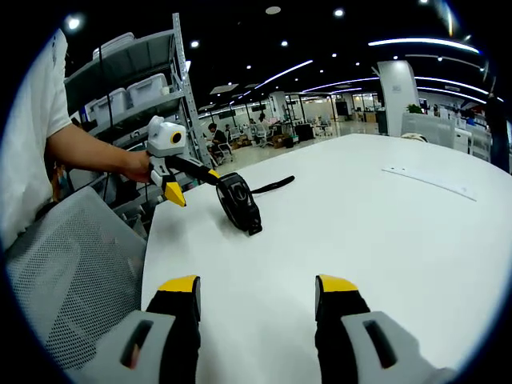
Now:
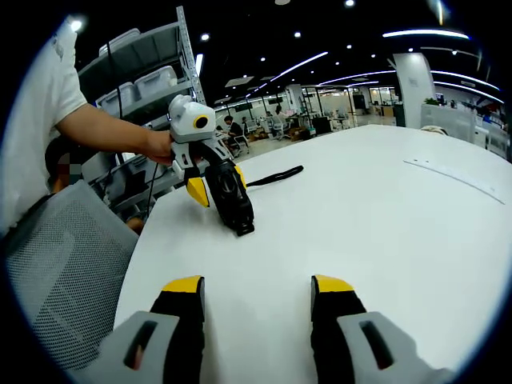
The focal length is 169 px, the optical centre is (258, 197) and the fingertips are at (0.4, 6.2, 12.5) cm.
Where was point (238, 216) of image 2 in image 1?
[248, 220]
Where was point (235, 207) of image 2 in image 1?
[246, 212]
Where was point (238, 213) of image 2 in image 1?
[248, 217]
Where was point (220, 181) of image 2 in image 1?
[234, 190]
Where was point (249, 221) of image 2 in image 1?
[257, 223]
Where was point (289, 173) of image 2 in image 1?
[282, 182]
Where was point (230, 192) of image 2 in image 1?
[243, 200]
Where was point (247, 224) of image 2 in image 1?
[256, 225]
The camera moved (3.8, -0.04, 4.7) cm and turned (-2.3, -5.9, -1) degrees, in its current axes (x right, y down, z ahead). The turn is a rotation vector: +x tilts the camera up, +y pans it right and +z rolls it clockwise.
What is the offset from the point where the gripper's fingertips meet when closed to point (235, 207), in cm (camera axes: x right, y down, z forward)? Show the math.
Match in image 1: (246, 212)
Lens distortion: small
Corrected for the turn = (246, 212) rotated by (2.3, 5.9, 1) degrees = (263, 205)
Disparity in x = 263 - 235 = 28 px
Pixels from centre = 263 - 258 = 5 px
Depth = (focal length · move right - pixels from centre · move ahead) / disparity = (169 · 3.8 - 5 · 4.7) / 28 = (642.2 - 23.5) / 28 = 618.7 / 28 = 22.1 cm
Right of the camera = (x - centre x) · depth / focal length = (235 - 258) · 22.1 / 169 = -3.0 cm
Down from the camera = (y - centre y) · depth / focal length = (207 - 197) · 22.1 / 169 = 1.3 cm
From the fingertips = (right, down, depth) - fingertips = (-3.0, 1.3, 22.1) - (0.4, 6.2, 12.5) = (-3.4, -4.9, 9.6) cm
Between the fingers? no
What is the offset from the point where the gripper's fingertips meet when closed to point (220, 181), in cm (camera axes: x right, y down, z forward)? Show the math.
Match in image 1: (234, 190)
Lens distortion: small
Corrected for the turn = (234, 190) rotated by (2.3, 5.9, 1) degrees = (252, 183)
Disparity in x = 252 - 220 = 32 px
Pixels from centre = 252 - 258 = -6 px
Depth = (focal length · move right - pixels from centre · move ahead) / disparity = (169 · 3.8 - (-6) · 4.7) / 32 = (642.2 - (-28.2)) / 32 = 670.4 / 32 = 20.9 cm
Right of the camera ≈ -4.8 cm
Down from the camera ≈ -2.1 cm
From the fingertips = (right, down, depth) - fingertips = (-4.8, -2.1, 20.9) - (0.4, 6.2, 12.5) = (-5.2, -8.3, 8.4) cm
Between the fingers? no
